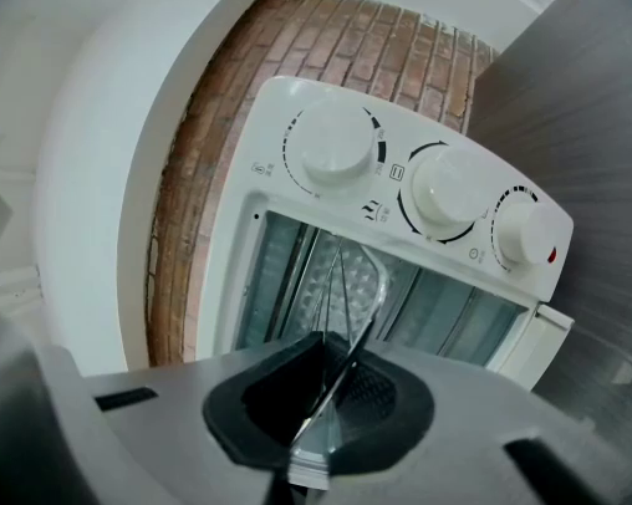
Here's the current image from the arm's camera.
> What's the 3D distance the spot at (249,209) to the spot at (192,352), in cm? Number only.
64.6
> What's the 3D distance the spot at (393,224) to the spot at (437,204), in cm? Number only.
2.5
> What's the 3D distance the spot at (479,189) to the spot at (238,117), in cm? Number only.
50.5
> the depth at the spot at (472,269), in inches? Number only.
3.8
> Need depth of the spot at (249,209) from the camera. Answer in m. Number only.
0.103
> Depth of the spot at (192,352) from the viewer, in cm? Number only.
51.0
